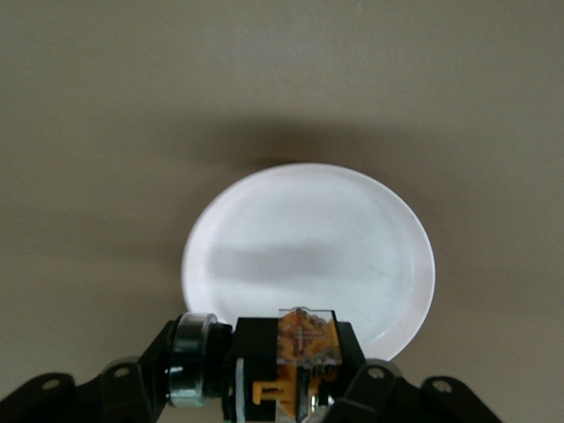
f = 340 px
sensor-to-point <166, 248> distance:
271 mm
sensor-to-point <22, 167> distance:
255 mm
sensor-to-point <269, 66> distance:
227 mm
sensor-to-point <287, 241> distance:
262 mm
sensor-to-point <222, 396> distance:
121 mm
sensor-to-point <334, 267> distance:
268 mm
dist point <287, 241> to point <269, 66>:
125 mm
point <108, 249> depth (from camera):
273 mm
